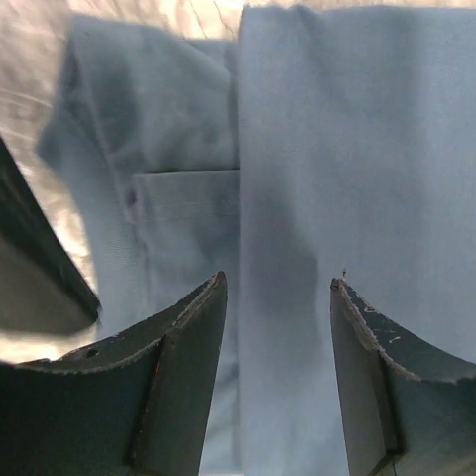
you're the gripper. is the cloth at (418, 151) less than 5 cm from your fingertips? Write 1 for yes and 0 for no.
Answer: 0
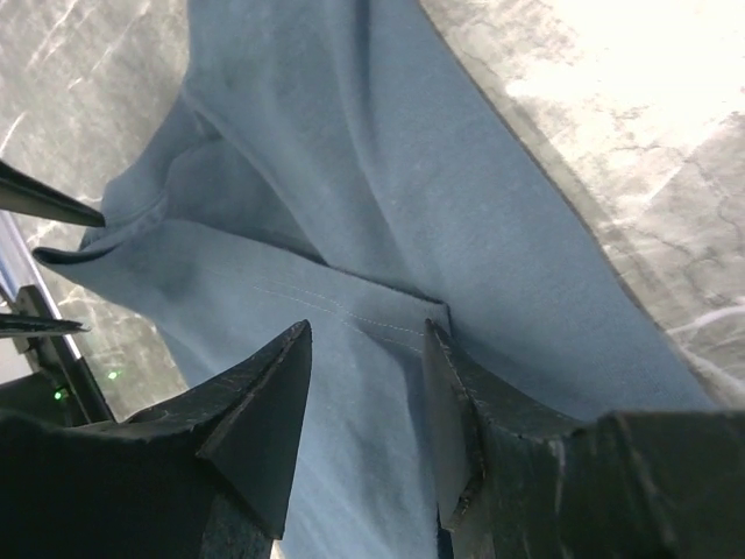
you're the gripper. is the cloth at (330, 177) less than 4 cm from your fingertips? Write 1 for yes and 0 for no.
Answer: 0
